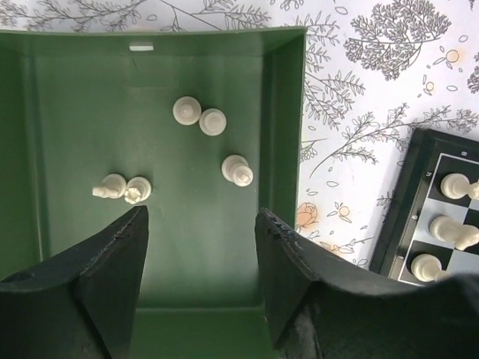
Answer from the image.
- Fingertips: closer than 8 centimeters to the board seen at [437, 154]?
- No.
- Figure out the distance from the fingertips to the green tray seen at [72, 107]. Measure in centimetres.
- 14.8 centimeters.
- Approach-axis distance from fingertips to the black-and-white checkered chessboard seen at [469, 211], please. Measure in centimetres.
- 5.5 centimeters.
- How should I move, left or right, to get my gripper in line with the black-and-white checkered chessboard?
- Right.
